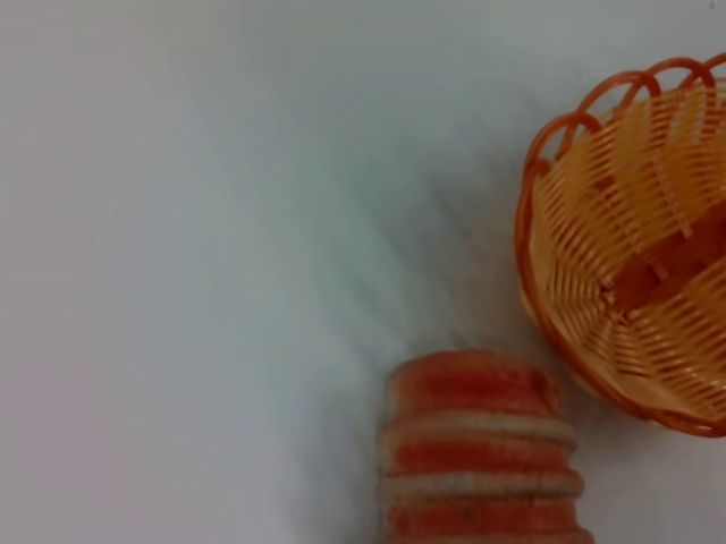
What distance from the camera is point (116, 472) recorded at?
0.200 metres

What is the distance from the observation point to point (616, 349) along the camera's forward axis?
240 mm

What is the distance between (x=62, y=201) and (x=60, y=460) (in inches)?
3.26

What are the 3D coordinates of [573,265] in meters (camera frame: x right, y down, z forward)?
(0.078, -0.003, 0.249)

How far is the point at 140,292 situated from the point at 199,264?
21 millimetres

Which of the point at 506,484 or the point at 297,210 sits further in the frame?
the point at 297,210

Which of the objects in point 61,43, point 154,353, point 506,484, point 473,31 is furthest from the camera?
point 473,31

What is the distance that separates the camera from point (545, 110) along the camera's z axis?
0.285 metres

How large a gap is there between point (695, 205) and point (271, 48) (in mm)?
175

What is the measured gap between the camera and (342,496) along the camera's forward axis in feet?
0.695

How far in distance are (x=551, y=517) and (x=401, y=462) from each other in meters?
0.042

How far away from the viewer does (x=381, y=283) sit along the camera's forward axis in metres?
0.241

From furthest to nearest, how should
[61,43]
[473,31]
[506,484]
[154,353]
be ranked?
[473,31]
[61,43]
[154,353]
[506,484]

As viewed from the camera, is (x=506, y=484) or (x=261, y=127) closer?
(x=506, y=484)

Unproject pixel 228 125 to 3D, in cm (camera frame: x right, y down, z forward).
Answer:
(-4.6, -5.4, 25.0)

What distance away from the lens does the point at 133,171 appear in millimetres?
236

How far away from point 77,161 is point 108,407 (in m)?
0.084

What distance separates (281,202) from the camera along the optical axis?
244mm

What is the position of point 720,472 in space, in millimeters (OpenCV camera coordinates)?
(128, 69, 243)

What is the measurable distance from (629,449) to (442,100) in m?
0.147

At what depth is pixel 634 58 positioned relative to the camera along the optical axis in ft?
1.006

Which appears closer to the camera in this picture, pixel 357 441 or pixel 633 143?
pixel 357 441

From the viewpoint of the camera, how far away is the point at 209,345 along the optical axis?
0.220 metres
